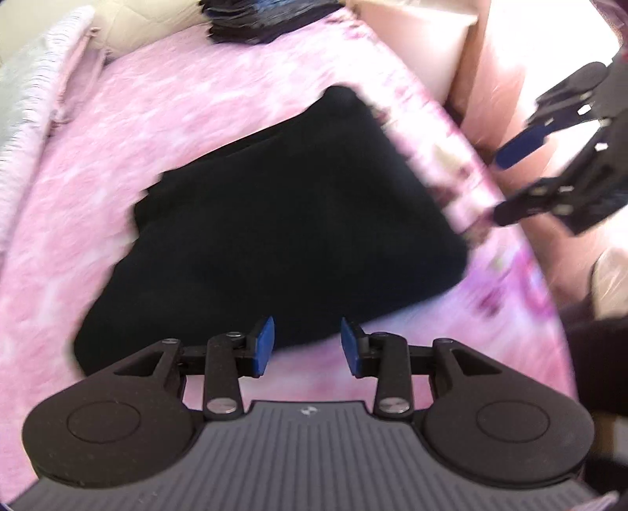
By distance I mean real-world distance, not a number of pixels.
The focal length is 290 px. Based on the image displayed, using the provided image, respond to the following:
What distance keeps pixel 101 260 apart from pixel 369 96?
0.463 m

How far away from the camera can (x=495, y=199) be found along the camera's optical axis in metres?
0.301

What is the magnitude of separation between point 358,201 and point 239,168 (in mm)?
142

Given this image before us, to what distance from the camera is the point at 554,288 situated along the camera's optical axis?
701 mm

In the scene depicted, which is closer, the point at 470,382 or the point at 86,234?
the point at 470,382

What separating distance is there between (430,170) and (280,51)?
0.448 meters

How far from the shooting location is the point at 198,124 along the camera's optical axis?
1.419 ft

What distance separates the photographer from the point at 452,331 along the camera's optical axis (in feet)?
0.778

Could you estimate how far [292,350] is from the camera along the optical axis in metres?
0.250

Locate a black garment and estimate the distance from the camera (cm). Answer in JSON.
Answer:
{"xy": [291, 220], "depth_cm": 27.4}

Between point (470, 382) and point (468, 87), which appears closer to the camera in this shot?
point (470, 382)

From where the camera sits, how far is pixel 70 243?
0.347 m

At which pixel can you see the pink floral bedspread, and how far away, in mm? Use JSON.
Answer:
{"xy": [196, 98], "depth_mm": 479}

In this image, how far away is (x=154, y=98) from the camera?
517 mm

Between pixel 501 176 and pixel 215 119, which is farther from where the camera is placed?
pixel 501 176

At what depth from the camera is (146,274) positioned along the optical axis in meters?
0.281

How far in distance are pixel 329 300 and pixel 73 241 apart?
40.1cm

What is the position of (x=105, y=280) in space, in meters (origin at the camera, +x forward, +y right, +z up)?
(0.309, -0.259, -0.034)

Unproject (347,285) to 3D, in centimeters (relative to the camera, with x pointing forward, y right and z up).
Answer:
(23.8, 3.2, -2.5)
